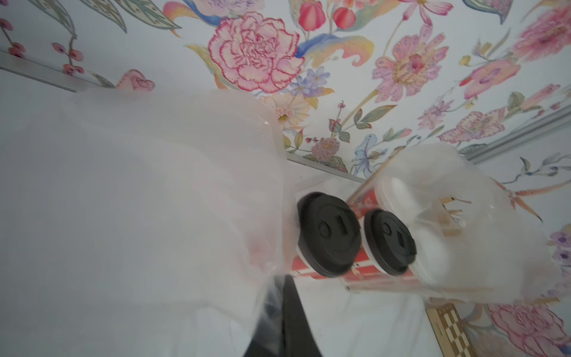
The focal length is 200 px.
Q: Could you estimate how far the surface at <410, 318> is from the camera? A rough figure will do.
A: 501 mm
Q: Could you estimate how far the surface at <277, 345> is from the camera? A rough figure will do.
A: 61 mm
Q: Could you estimate how far the surface at <430, 281> is from the camera? A rough figure will do.
A: 298 mm
Q: Could you estimate how far the surface at <338, 119> is from the camera? A rough figure will do.
A: 488 mm
Q: Could you estimate how far the surface at <472, 272> is from the camera? A rough figure will do.
A: 288 mm
